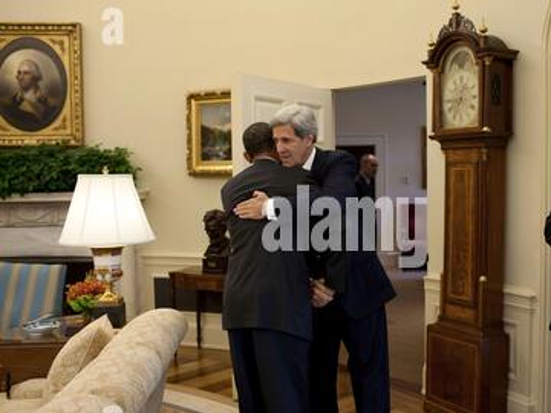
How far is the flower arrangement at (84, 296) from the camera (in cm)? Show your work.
Edge pixels: (66, 304), (104, 283)
Physical span ≈ 23.0 cm
Apparent span = √((104 - 66)² + (304 - 283)²) = 43 px
Focal length ≈ 660 px
Depth = focal length · physical span / apparent span = 660 · 23.0 / 43 = 353.0 cm
